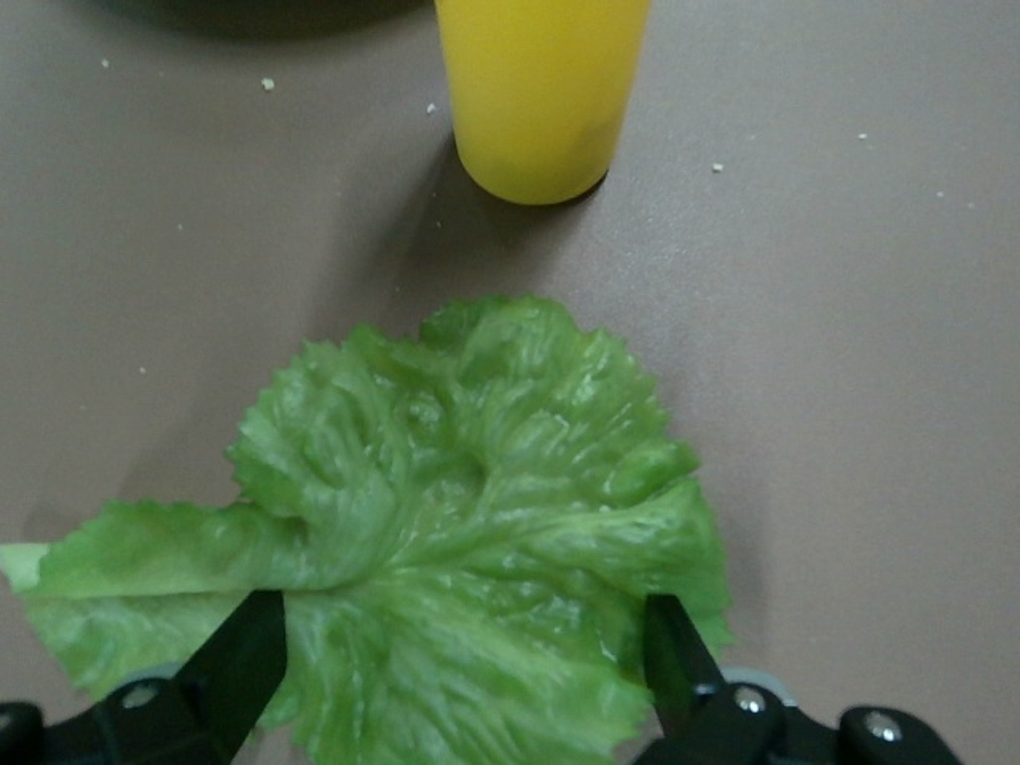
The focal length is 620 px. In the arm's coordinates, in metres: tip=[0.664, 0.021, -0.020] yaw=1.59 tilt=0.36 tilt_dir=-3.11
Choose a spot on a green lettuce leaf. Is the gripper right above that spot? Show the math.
Green lettuce leaf: at (462, 509)
Spot straight below the gripper: (473, 609)
Offset right in the picture ~ -0.001 m
Offset up in the picture ~ 0.025 m
Picture right, in the arm's axes = (cos(yaw), sin(yaw)) = (cos(1.59), sin(1.59)) = (-0.019, 1.000)
Picture up, in the arm's axes = (-sin(yaw), cos(yaw)) = (-1.000, -0.019)
Move = offset right * picture right + offset up * picture up = -0.001 * (-0.019, 1.000) + 0.025 * (-1.000, -0.019) = (-0.025, -0.001) m
New position = tip + move = (0.664, 0.021) + (-0.025, -0.001) = (0.639, 0.020) m
Distance to move = sqrt((-0.025)**2 + (-0.001)**2) = 0.025 m
Lined up (within 0.02 m)? 0.025 >= 0.02, so no
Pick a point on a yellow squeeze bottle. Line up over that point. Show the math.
Yellow squeeze bottle: at (544, 94)
Spot straight below the gripper: (473, 609)
Offset right in the picture ~ 0.020 m
Offset up in the picture ~ 0.114 m
Picture right, in the arm's axes = (cos(yaw), sin(yaw)) = (cos(1.59), sin(1.59)) = (-0.019, 1.000)
Picture up, in the arm's axes = (-sin(yaw), cos(yaw)) = (-1.000, -0.019)
Move = offset right * picture right + offset up * picture up = 0.020 * (-0.019, 1.000) + 0.114 * (-1.000, -0.019) = (-0.114, 0.018) m
New position = tip + move = (0.664, 0.021) + (-0.114, 0.018) = (0.550, 0.039) m
Distance to move = sqrt((-0.114)**2 + 0.018**2) = 0.115 m
Lined up before the move (within 0.02 m)? 0.115 >= 0.02, so no
